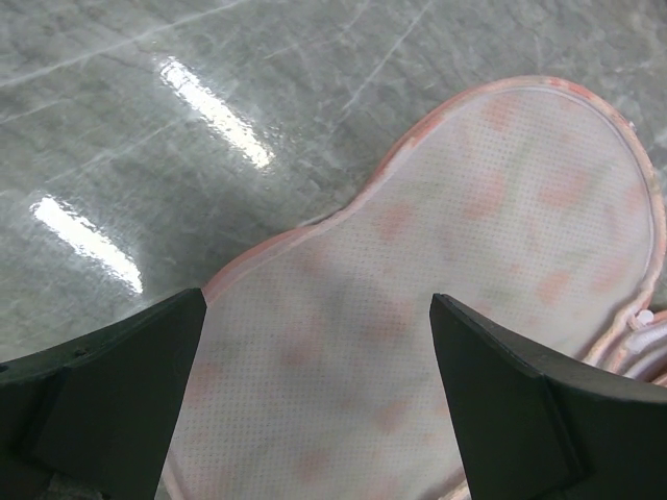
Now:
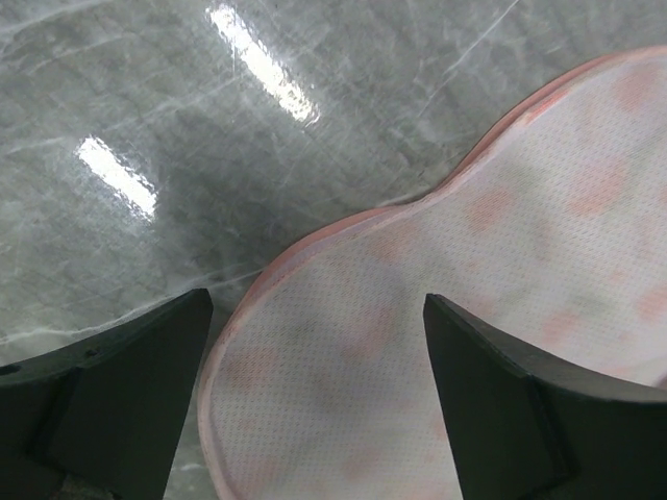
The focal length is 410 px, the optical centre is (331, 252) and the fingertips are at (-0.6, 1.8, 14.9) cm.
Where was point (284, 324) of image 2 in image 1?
[225, 338]
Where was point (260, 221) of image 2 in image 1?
[193, 248]
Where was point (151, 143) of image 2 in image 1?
[90, 189]
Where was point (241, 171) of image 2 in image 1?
[172, 206]
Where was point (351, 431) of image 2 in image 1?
[299, 434]
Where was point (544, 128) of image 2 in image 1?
[431, 149]
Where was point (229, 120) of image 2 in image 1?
[159, 164]
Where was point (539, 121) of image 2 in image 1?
[425, 143]
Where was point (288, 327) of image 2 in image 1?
[228, 341]
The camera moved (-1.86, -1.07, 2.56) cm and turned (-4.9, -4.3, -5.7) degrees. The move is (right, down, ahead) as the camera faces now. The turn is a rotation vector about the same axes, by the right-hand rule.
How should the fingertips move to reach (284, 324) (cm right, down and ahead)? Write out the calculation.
In image 1: (225, 338)
Lens distortion: small
With the camera's turn undone = (225, 338) rotated by (4.9, 4.3, 5.7) degrees = (252, 292)
Parallax in x = 252 - 284 = -32 px
Pixels from centre = 252 - 331 = -79 px
Depth = (focal length * move right - pixels from centre * move ahead) / parallax = (410 * (-1.86) - (-79) * 2.56) / (-32) = (-762.6 - (-202.24)) / (-32) = -560.36 / (-32) = 17.5 cm
Right of the camera = (x - centre x) * depth / focal length = (284 - 331) * 17.5 / 410 = -2.0 cm
Down from the camera = (y - centre y) * depth / focal length = (324 - 252) * 17.5 / 410 = 3.1 cm
From the fingertips = (right, down, depth) - fingertips = (-2.0, 3.1, 17.5) - (-0.6, 1.8, 14.9) = (-1.4, 1.3, 2.6) cm
Between the fingers? no
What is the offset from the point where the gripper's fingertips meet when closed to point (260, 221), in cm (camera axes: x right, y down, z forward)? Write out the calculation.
In image 1: (193, 248)
Lens distortion: small
With the camera's turn undone = (193, 248) rotated by (4.9, 4.3, 5.7) degrees = (229, 201)
Parallax in x = 229 - 260 = -31 px
Pixels from centre = 229 - 331 = -102 px
Depth = (focal length * move right - pixels from centre * move ahead) / parallax = (410 * (-1.86) - (-102) * 2.56) / (-31) = (-762.6 - (-261.12)) / (-31) = -501.48 / (-31) = 16.2 cm
Right of the camera = (x - centre x) * depth / focal length = (260 - 331) * 16.2 / 410 = -2.8 cm
Down from the camera = (y - centre y) * depth / focal length = (221 - 252) * 16.2 / 410 = -1.2 cm
From the fingertips = (right, down, depth) - fingertips = (-2.8, -1.2, 16.2) - (-0.6, 1.8, 14.9) = (-2.2, -3.0, 1.3) cm
Between the fingers? no
